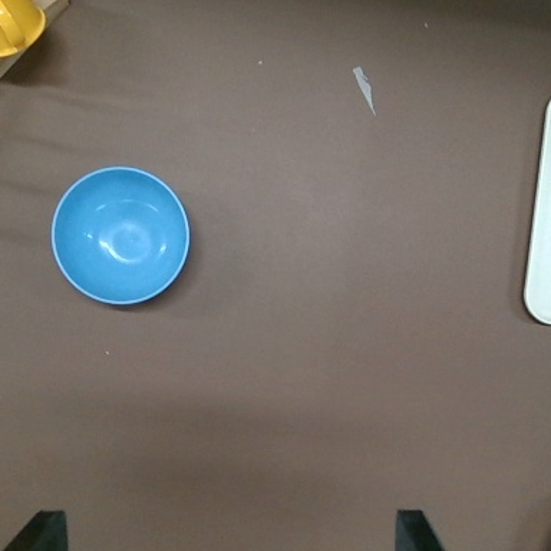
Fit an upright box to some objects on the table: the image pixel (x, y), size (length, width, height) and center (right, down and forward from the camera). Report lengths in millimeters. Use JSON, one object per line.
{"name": "blue bowl", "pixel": [121, 234], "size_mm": [132, 130, 43], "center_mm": [-156, -39, 574]}

